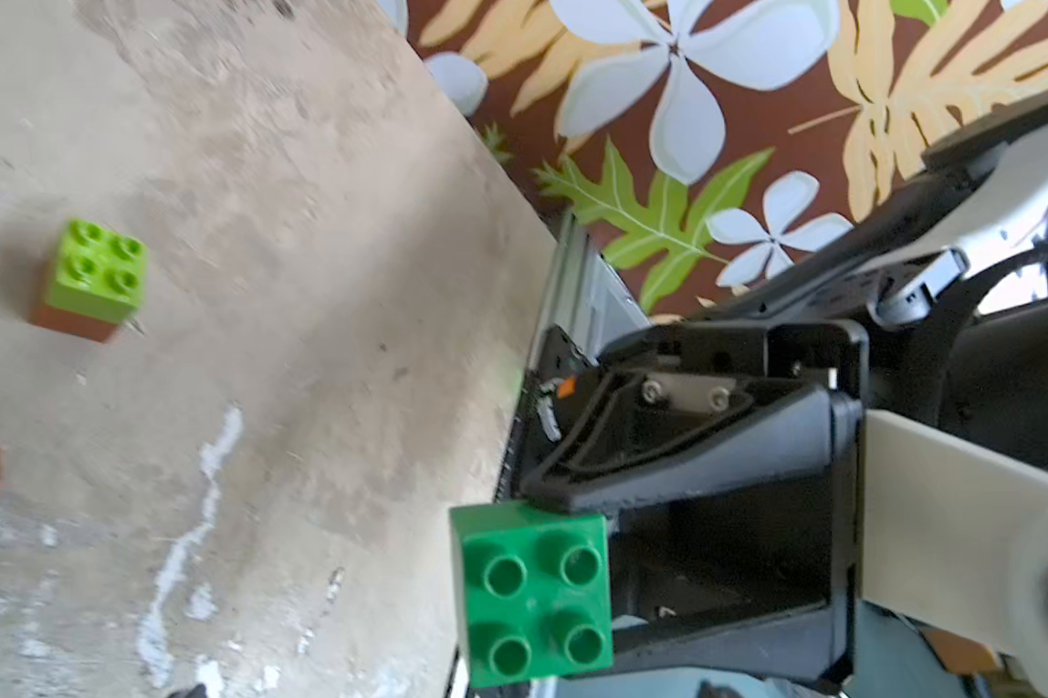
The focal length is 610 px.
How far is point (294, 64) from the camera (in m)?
0.46
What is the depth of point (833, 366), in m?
0.17
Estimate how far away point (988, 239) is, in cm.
29.3
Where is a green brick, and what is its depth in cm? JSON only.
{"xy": [529, 557], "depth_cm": 12.9}
